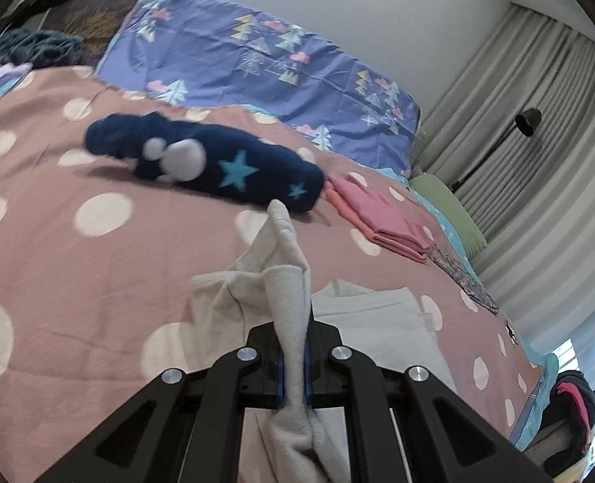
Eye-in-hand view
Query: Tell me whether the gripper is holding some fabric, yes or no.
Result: Yes, a pale piece of fabric is pinched between its jaws.
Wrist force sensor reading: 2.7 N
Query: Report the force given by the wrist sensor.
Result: 2.7 N
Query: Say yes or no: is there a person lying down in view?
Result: No, nobody is visible.
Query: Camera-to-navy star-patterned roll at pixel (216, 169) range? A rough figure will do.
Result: Somewhere near 12 inches.
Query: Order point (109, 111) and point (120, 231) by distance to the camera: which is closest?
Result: Pretty sure it's point (120, 231).
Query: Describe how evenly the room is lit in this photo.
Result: The room has soft, fairly even indoor light, with a brighter patch at the right edge.
